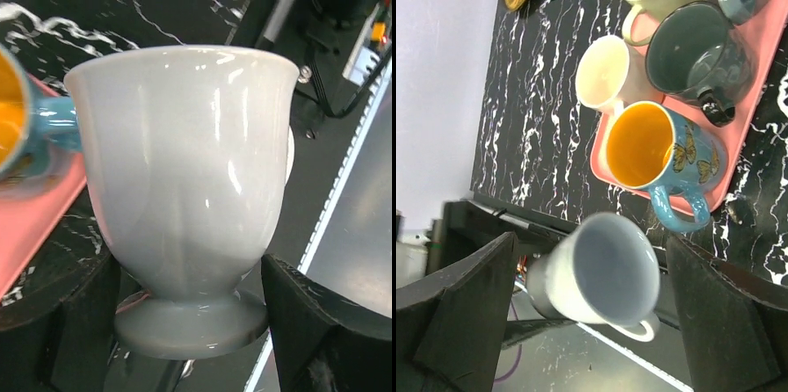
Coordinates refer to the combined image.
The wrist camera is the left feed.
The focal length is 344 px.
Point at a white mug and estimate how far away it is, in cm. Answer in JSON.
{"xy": [185, 176], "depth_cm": 9.5}
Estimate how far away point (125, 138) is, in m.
0.094
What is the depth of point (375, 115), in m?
0.329
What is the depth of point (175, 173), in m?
0.094
